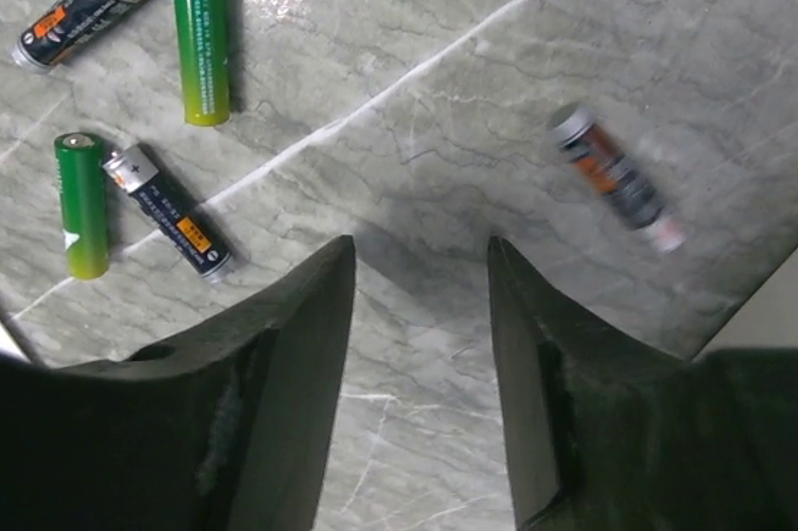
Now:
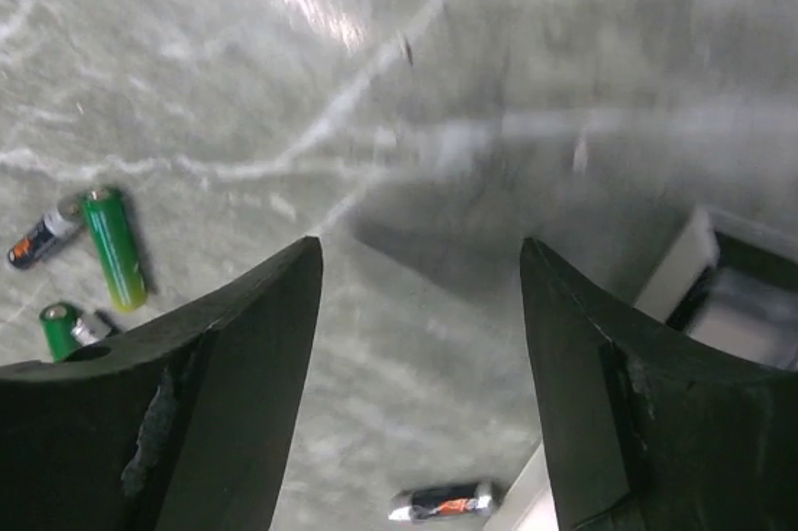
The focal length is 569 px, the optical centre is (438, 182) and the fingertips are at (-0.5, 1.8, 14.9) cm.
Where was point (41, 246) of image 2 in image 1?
[81, 22]
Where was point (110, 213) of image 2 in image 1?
out of view
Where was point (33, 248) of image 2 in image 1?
[70, 23]
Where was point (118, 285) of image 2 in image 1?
[203, 79]
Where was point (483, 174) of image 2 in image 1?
out of view
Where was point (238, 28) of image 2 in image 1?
out of view
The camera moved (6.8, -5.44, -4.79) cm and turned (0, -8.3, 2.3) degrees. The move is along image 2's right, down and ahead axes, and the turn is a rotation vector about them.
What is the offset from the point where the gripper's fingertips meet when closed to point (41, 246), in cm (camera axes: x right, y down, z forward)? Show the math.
Same point in image 1: (81, 22)
Lens distortion: small
Without the rotation = (81, 22) rotated by (0, 8.3, -2.3) degrees = (181, 46)
Shift in y = 46 - 246 = -200 px
Pixels from centre = 46 - 182 = -136 px
Depth = (focal length × move down - pixels from centre × move ahead) / shift = (569 × (-5.44) - (-136) × (-4.79)) / (-200) = (-3095.36 - 651.44) / (-200) = -3746.8 / (-200) = 18.7 cm
Right of the camera ≈ -13.2 cm
Down from the camera ≈ 2.2 cm
Offset = (right, down, depth) - fingertips = (-13.2, 2.2, 18.7) - (-0.5, 1.8, 14.9) = (-12.7, 0.4, 3.8) cm
Between the fingers? no
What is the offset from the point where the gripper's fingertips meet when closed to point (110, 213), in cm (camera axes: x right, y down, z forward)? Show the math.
Same point in image 1: out of view, so can't triangulate
Depth by eye ≈ 17.1 cm
Right of the camera = (x - centre x) × depth / focal length = (110 - 438) × 17.1 / 569 = -9.9 cm
Down from the camera = (y - centre y) × depth / focal length = (213 - 182) × 17.1 / 569 = 0.9 cm
Offset = (right, down, depth) - fingertips = (-9.9, 0.9, 17.1) - (-0.5, 1.8, 14.9) = (-9.4, -0.9, 2.2) cm
Between the fingers? no
